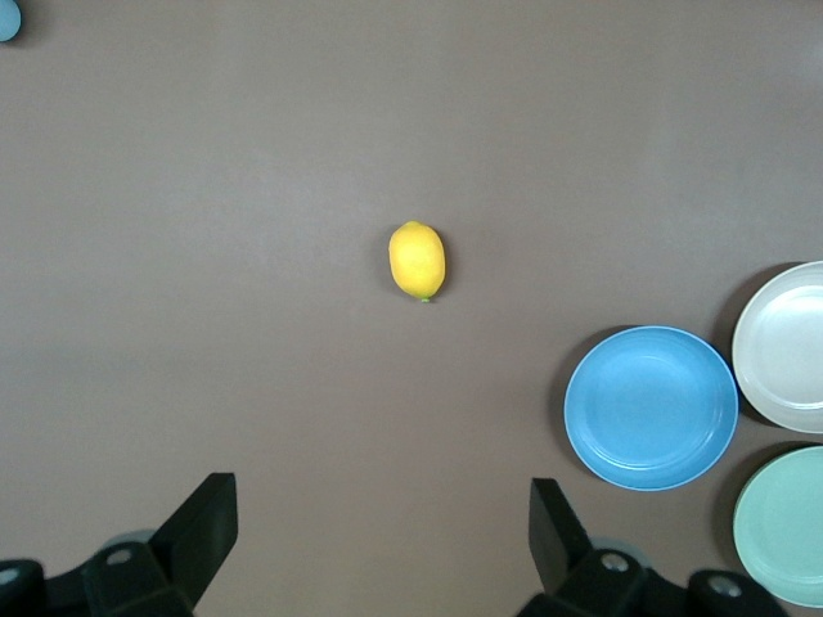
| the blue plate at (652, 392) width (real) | 19.1 cm |
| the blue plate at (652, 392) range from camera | 57.9 cm |
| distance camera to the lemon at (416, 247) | 55.2 cm |
